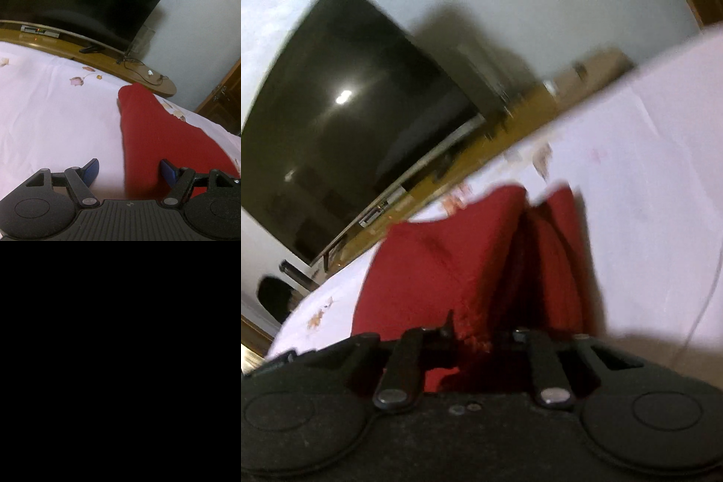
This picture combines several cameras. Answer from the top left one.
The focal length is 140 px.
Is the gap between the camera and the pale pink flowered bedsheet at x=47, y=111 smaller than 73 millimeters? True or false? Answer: false
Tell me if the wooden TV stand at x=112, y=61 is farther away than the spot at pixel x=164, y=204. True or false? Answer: true
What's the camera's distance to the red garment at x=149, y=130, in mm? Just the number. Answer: 178
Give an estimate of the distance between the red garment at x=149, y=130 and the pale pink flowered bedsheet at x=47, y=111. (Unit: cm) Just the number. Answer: 14.8
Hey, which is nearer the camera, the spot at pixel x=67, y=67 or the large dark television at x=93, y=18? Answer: spot at pixel x=67, y=67
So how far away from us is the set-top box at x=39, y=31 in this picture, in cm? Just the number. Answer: 57.2
